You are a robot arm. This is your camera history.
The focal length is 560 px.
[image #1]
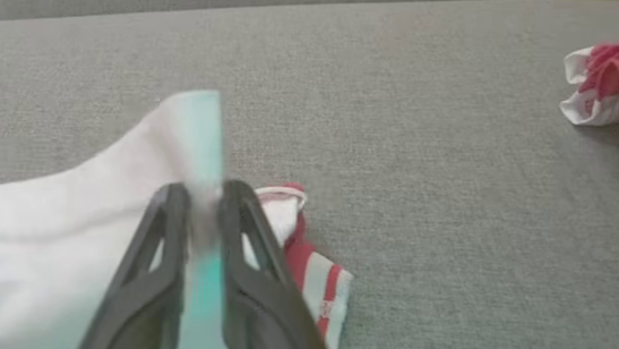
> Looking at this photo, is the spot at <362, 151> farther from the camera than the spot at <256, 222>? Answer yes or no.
yes
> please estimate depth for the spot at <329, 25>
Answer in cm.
The depth is 34.5 cm.
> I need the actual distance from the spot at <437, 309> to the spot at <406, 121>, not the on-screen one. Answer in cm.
That's roughly 9.8 cm.
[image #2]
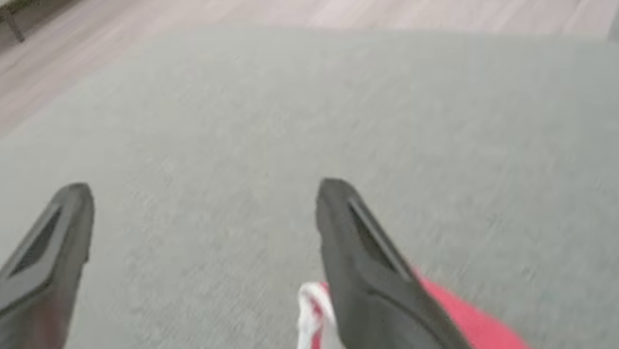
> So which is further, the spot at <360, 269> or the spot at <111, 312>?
I'd go with the spot at <111, 312>.
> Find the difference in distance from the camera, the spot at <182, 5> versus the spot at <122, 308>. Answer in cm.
132.9 cm.
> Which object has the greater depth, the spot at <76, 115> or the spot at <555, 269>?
The spot at <76, 115>, by depth.
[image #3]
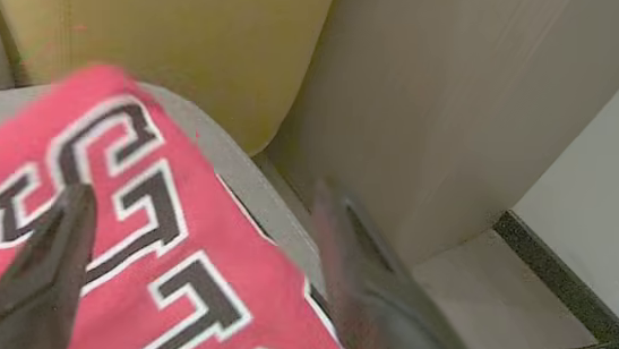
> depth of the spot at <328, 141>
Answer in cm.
I'd estimate 66.9 cm.
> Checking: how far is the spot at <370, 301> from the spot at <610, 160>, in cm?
Approximately 63.1 cm.
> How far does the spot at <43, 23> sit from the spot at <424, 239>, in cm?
I'd say 46.3 cm.
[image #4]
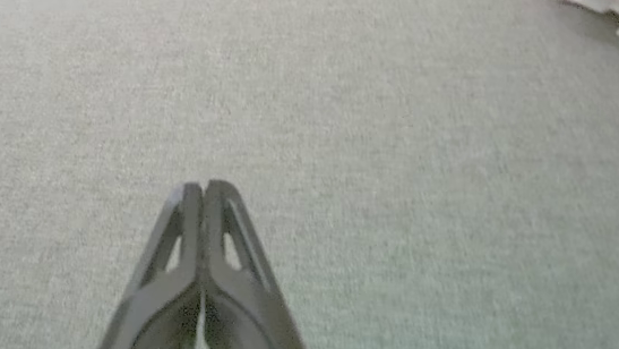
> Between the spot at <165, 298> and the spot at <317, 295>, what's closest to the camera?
The spot at <165, 298> is closer.
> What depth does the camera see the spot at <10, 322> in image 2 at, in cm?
The camera is 7.0 cm from the spot at <10, 322> in image 2.
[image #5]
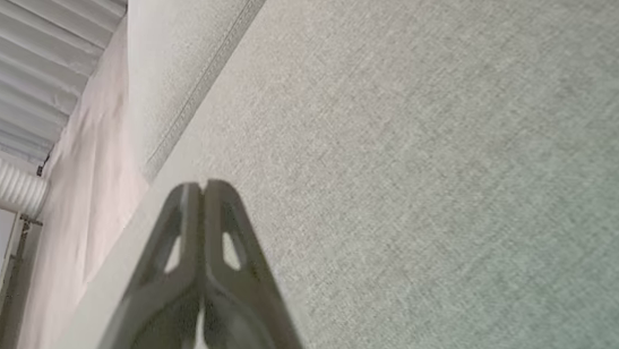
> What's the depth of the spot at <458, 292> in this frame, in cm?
Roughly 17.5 cm from the viewpoint.
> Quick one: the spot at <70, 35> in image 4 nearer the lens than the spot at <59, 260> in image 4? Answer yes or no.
no
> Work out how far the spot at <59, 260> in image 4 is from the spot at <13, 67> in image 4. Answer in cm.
I get 15.3 cm.
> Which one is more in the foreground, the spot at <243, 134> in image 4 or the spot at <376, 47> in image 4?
The spot at <243, 134> in image 4 sits closer.
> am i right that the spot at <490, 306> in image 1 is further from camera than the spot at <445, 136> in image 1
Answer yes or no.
no
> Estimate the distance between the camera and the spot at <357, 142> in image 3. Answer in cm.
It's about 63.4 cm away.
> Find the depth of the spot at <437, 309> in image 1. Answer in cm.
The camera is 19.7 cm from the spot at <437, 309> in image 1.
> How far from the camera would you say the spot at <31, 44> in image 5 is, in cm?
Roughly 352.6 cm from the viewpoint.
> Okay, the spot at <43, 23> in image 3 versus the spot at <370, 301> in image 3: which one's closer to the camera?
That would be the spot at <370, 301> in image 3.
